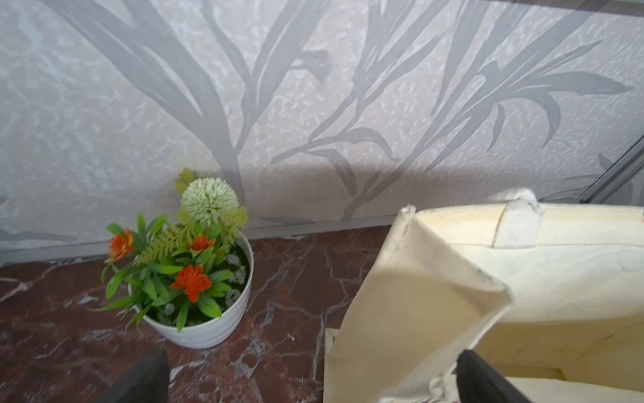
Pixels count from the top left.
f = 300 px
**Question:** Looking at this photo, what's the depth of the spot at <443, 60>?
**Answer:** 0.399 metres.

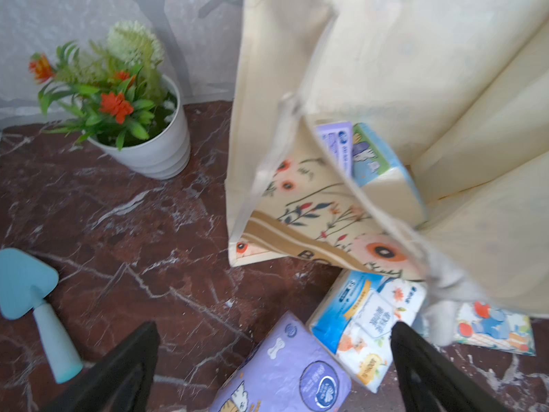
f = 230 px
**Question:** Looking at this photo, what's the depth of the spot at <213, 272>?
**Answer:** 0.354 metres.

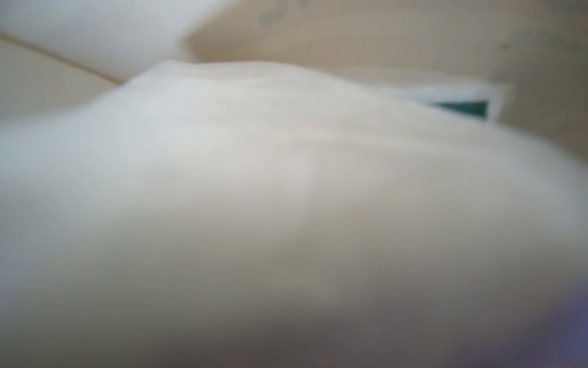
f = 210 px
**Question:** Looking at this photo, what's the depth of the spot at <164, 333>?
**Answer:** 0.072 metres.

